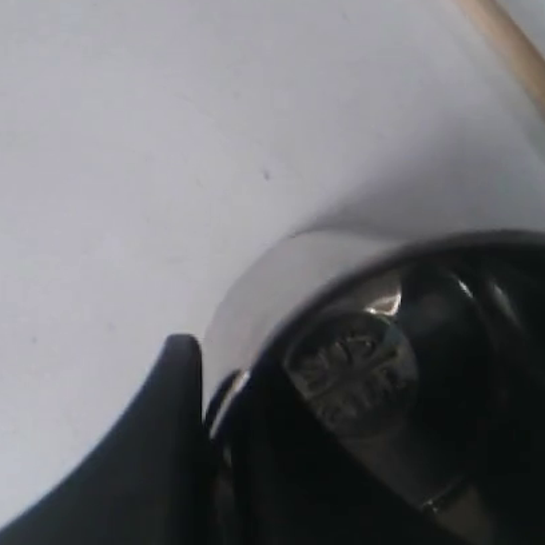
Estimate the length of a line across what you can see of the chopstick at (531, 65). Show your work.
Actual size ≈ 1.0 cm
Opposite edges: (515, 78), (543, 56)
Size in the image = √((543 - 515)² + (78 - 56)²) = 36 px
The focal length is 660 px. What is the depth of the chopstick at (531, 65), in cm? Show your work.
Depth = focal length × actual size / size in the image = 660 × 1.0 / 36 = 18.3 cm
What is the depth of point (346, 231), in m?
0.169
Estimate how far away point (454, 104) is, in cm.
17.6
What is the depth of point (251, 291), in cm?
16.0
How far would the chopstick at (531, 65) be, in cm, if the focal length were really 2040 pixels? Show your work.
Depth = focal length × actual size / size in the image = 2040 × 1.0 / 36 = 56.7 cm
